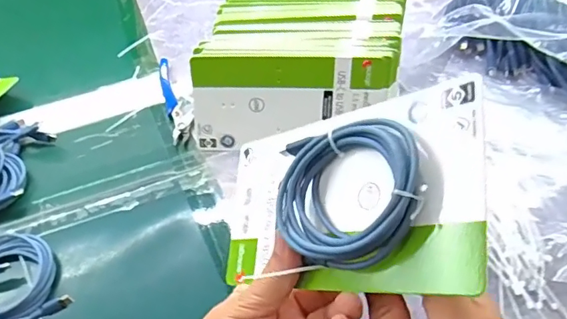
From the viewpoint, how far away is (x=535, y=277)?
1.361 feet

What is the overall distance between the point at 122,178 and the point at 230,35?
0.592 feet

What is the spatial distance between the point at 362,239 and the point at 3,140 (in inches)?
17.22

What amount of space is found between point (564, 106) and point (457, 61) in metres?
0.124

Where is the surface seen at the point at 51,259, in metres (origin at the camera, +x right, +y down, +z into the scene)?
(-0.206, 0.089, 0.427)

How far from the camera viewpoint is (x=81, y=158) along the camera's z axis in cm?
51.9

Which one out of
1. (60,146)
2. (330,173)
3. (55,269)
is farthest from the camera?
(60,146)

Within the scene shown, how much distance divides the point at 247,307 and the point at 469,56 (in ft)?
1.449

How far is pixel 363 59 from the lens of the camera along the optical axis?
18.28 inches

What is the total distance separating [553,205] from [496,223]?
0.181 feet

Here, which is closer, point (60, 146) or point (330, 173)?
point (330, 173)

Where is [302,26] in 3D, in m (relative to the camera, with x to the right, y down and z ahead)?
(0.019, -0.130, 0.491)

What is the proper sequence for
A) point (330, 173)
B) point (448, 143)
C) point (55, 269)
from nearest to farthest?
point (448, 143) < point (330, 173) < point (55, 269)

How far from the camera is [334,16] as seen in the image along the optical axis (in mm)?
497

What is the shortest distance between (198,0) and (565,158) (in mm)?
501

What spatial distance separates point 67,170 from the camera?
1.672 feet

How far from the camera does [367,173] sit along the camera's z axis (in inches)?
10.62

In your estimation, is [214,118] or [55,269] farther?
[214,118]

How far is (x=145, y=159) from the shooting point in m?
0.516

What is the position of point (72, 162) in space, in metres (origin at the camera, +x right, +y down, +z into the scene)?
(-0.224, 0.003, 0.516)

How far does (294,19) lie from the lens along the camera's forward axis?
1.628 feet

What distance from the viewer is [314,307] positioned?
30.3 cm

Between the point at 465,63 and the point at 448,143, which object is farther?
the point at 465,63
